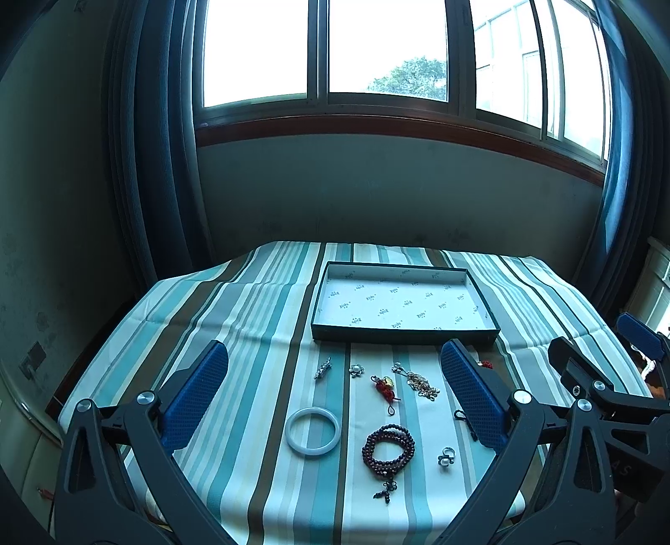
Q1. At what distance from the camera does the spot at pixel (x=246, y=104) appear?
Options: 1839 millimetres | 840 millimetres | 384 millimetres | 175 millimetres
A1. 840 millimetres

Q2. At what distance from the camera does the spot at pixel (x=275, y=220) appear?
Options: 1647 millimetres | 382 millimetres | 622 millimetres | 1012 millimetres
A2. 1012 millimetres

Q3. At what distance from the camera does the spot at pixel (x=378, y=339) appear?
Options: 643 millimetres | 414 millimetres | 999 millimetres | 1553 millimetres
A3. 414 millimetres

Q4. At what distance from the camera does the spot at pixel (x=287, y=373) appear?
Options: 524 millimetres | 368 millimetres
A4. 368 millimetres

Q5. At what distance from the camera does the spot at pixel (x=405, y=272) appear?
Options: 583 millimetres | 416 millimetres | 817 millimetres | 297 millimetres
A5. 583 millimetres

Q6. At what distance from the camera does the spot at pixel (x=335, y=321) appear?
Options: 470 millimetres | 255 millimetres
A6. 470 millimetres

